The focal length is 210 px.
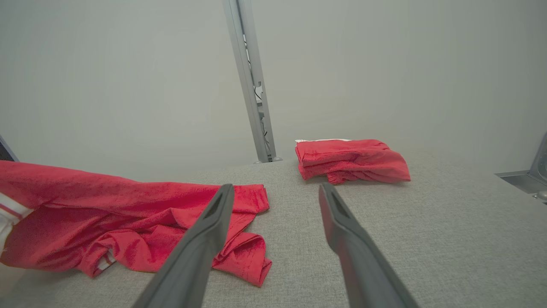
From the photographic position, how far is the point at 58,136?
0.75 metres

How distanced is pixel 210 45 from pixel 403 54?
0.56 m

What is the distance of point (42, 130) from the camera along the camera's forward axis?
73.8 cm

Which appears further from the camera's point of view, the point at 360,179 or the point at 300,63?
the point at 300,63

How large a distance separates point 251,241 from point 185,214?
0.10 metres

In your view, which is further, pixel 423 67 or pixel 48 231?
pixel 423 67

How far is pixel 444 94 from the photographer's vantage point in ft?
2.09

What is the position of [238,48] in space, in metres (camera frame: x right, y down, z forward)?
(-0.100, -0.357, 0.605)

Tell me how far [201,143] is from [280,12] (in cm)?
46.6

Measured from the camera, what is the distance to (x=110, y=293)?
0.699 feet

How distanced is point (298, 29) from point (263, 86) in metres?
0.18

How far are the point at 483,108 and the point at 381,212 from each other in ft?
2.36

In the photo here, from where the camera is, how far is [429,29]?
55.8 centimetres

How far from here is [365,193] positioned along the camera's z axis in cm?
29.6

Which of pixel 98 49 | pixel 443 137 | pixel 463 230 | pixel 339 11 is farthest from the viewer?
pixel 443 137

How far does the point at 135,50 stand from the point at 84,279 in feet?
2.11

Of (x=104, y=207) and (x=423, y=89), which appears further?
(x=423, y=89)

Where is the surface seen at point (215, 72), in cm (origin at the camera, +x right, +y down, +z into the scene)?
(-17.5, -29.9, 63.5)

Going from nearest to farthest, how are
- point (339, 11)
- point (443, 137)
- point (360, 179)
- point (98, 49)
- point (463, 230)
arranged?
1. point (463, 230)
2. point (360, 179)
3. point (339, 11)
4. point (98, 49)
5. point (443, 137)

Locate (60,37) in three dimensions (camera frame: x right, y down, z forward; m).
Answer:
(-0.637, -0.405, 0.593)

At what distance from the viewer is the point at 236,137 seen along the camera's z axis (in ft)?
2.39

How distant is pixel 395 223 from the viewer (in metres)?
0.24

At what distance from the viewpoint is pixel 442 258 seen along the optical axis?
19.3cm
